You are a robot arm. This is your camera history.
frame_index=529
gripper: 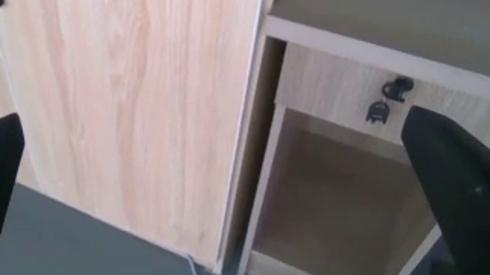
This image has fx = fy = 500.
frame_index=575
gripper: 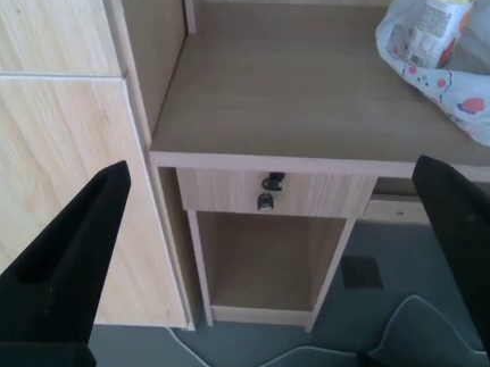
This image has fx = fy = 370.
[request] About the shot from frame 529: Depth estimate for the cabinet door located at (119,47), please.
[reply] ~71.0cm.
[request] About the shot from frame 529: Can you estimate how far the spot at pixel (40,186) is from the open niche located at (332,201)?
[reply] ~65.1cm.
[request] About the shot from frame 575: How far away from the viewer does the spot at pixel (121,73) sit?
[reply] ~41.2cm.
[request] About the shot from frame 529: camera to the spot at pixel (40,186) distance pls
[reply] ~106.6cm.
